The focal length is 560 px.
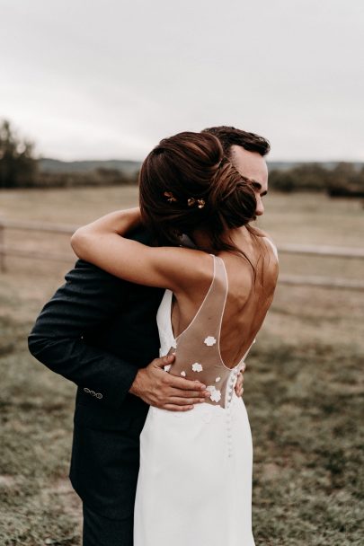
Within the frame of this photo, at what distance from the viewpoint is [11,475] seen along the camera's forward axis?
362 centimetres

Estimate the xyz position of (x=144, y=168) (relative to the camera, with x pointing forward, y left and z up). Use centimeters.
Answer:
(159, 11, 30)

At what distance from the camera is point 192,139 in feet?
5.16

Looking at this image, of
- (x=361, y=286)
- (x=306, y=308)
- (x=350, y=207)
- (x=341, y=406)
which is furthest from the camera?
(x=350, y=207)

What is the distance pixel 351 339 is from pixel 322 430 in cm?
321

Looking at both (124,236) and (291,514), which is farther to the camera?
(291,514)

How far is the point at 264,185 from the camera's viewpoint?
2.21m

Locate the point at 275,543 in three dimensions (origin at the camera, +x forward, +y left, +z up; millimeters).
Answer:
(3025, -505, -1464)

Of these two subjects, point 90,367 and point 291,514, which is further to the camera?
point 291,514

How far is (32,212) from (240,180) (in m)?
24.6

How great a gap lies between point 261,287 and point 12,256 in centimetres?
1284

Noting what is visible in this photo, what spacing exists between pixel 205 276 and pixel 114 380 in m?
0.46

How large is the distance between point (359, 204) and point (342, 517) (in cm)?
3123

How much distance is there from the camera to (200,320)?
61.9 inches

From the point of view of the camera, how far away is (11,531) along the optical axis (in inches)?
117

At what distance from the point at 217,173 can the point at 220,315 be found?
40 cm

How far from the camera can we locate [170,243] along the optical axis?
167cm

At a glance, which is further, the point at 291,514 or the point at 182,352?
the point at 291,514

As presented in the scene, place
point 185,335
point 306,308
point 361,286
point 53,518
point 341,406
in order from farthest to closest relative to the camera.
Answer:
point 306,308
point 361,286
point 341,406
point 53,518
point 185,335

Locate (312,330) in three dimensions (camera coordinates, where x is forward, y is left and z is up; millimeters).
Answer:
(8016, -1865, -817)

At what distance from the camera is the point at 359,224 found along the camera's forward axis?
82.8 ft

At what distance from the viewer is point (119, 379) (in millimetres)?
1725

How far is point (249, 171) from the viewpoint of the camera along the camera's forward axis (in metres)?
2.18
